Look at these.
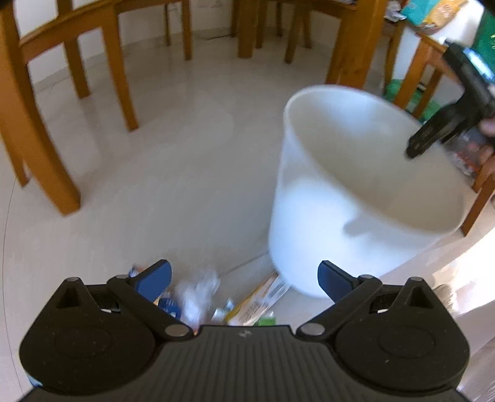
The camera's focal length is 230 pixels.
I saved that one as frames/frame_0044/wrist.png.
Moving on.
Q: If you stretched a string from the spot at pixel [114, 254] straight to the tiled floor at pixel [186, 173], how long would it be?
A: 24.1 cm
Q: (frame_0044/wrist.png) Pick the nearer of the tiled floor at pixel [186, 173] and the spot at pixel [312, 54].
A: the tiled floor at pixel [186, 173]
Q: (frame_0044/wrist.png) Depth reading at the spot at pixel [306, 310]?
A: 34.8 cm
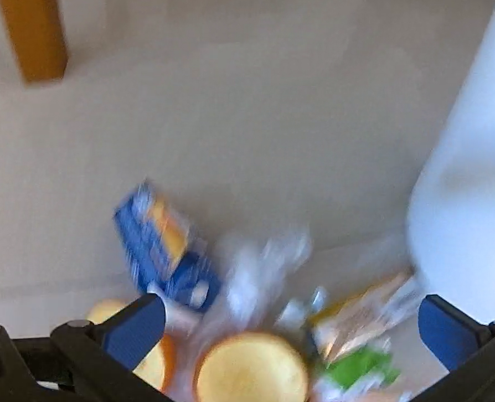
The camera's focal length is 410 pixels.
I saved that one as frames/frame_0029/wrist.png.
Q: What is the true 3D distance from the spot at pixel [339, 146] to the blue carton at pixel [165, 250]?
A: 26.9 cm
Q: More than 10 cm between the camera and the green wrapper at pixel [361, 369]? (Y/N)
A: Y
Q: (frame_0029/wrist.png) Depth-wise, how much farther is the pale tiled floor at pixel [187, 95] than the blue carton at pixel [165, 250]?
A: 22.0 cm
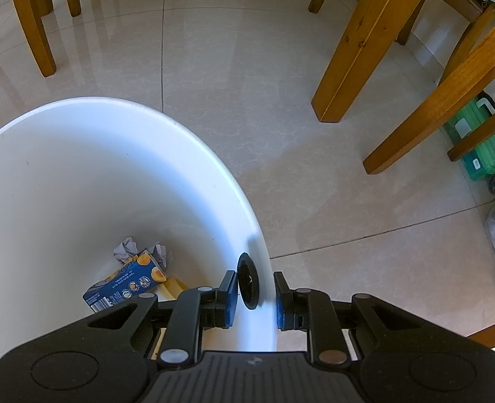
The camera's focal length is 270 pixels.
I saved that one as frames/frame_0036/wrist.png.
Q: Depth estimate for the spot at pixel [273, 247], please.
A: 40.6 cm
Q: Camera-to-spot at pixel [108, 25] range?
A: 58.5 cm
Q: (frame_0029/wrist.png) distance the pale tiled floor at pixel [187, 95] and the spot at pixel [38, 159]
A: 19.9 cm
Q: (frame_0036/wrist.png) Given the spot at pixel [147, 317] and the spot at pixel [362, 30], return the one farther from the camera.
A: the spot at pixel [362, 30]
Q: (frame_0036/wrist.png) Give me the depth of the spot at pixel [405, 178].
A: 52.2 cm
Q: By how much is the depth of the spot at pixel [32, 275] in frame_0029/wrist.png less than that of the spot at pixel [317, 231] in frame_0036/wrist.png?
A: 7.3 cm
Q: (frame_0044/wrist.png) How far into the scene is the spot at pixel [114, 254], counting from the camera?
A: 38.1 cm
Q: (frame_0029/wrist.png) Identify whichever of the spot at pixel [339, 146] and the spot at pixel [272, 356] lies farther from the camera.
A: the spot at pixel [339, 146]
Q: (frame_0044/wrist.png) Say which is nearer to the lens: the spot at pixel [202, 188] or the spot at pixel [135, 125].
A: the spot at pixel [202, 188]
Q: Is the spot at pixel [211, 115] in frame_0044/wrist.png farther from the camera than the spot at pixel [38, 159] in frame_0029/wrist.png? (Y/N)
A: Y
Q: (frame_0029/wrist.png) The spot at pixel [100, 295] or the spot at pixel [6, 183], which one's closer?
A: the spot at pixel [100, 295]
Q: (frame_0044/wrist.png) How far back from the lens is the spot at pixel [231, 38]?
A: 133.2 cm
